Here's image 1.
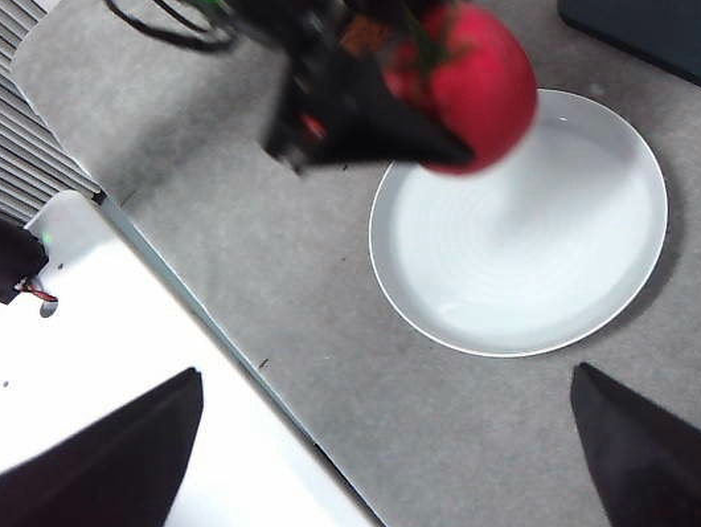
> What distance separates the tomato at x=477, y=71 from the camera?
About 26.4 centimeters.
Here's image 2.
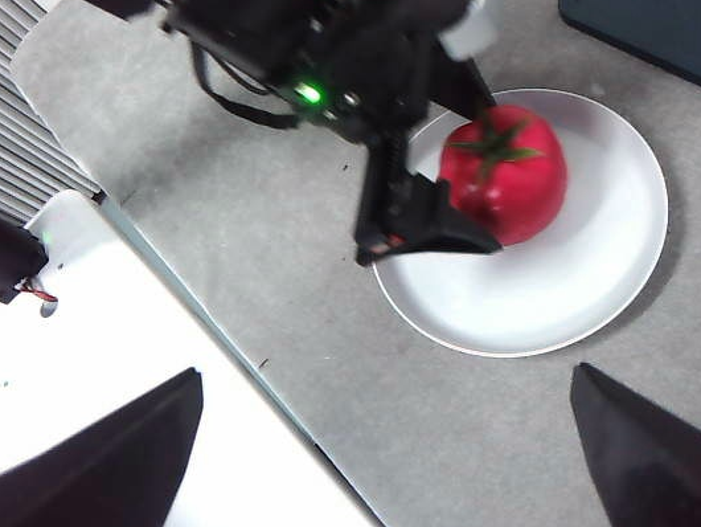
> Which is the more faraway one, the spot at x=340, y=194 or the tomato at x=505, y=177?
The spot at x=340, y=194.
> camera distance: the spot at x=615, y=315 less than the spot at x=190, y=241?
Yes.
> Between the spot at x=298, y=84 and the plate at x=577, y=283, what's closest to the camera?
The spot at x=298, y=84.
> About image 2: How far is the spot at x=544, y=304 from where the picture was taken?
About 35.6 centimeters.
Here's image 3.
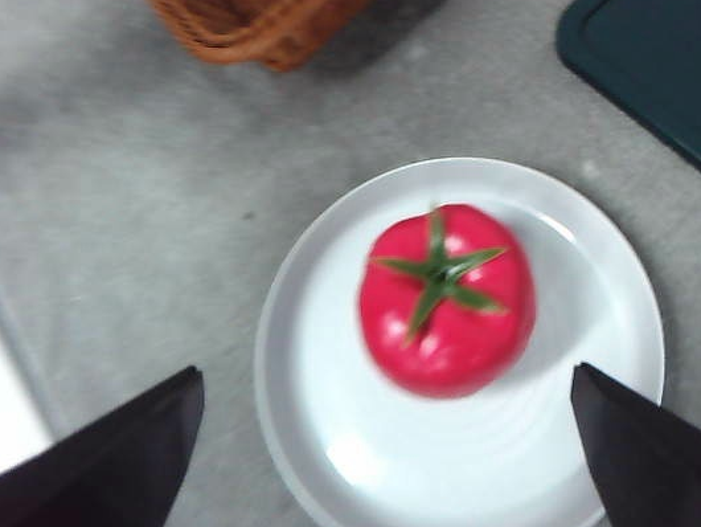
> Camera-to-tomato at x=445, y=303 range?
About 23.4 centimeters.
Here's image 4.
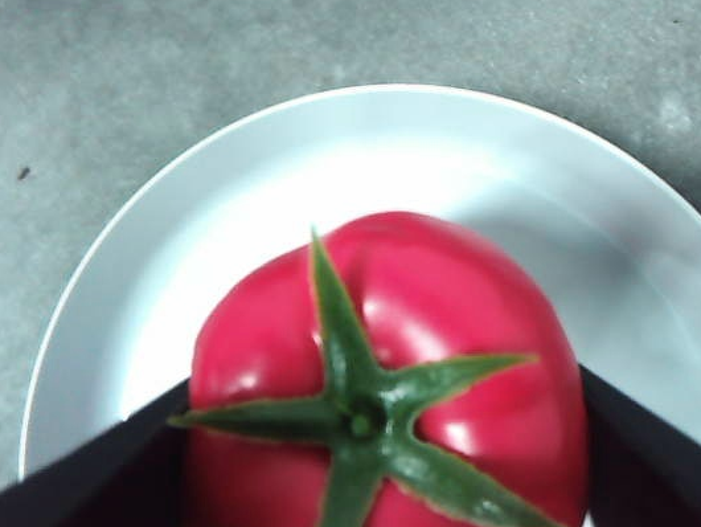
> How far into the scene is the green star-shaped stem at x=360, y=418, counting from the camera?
About 8.3 centimeters.
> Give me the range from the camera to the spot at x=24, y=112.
About 19.5 centimeters.
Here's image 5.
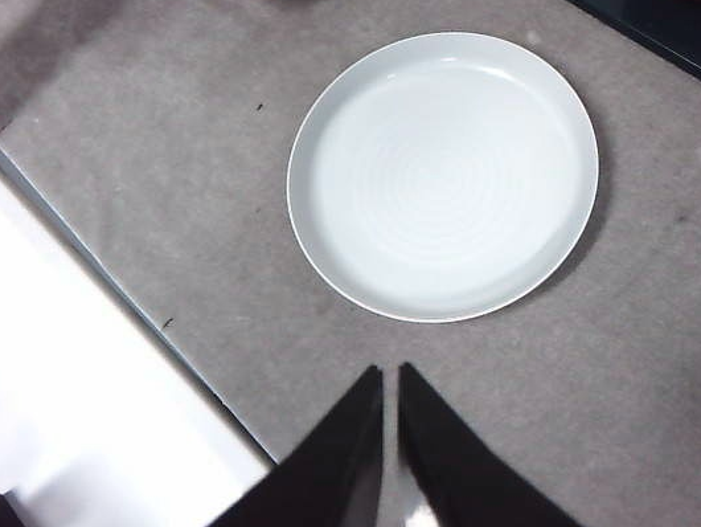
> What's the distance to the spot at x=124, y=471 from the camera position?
About 37.7 centimeters.
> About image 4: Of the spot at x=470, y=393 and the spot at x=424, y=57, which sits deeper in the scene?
The spot at x=424, y=57.
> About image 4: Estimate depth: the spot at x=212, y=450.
About 9.2 centimeters.
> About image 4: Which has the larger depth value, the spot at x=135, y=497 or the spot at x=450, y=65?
The spot at x=450, y=65.
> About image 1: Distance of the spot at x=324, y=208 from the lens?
About 45.5 centimeters.
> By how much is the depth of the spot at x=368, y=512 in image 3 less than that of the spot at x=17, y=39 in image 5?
22.8 centimeters.
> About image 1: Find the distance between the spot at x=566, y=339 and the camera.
About 33.4 centimeters.
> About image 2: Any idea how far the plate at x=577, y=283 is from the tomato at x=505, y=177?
About 8.1 centimeters.
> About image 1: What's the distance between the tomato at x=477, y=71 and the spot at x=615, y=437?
About 20.1 centimeters.
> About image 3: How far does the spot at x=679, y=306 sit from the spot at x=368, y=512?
About 16.8 centimeters.
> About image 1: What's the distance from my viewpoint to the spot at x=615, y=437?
About 10.0 centimeters.
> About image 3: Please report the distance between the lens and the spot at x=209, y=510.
About 30.7 centimeters.
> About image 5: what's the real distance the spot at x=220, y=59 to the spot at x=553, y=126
About 24.5 centimeters.
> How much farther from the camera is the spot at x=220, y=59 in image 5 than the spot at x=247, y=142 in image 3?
7.5 centimeters.
